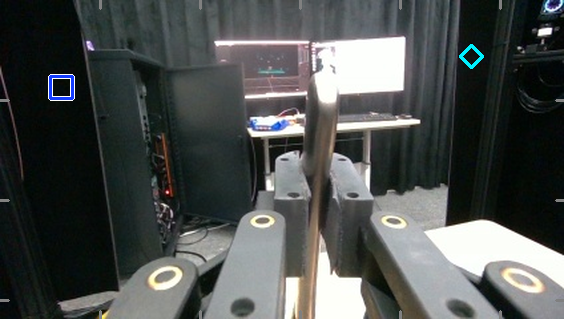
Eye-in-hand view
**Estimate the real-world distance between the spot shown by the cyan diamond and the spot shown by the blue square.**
5.6ft

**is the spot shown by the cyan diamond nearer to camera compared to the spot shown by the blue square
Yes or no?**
no

